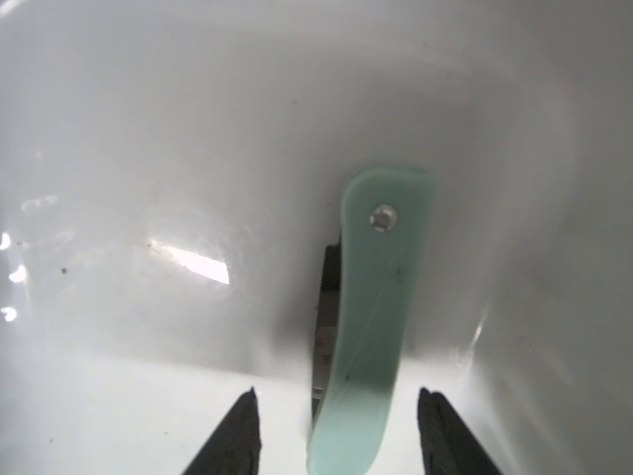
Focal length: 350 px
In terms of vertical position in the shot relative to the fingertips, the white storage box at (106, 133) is further up.
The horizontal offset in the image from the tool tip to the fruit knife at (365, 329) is 0.4 centimeters to the right.
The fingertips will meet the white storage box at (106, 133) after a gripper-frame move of 5.3 centimeters to the left, 6.8 centimeters up and 1.2 centimeters forward.
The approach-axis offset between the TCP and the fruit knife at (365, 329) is 0.7 centimeters.
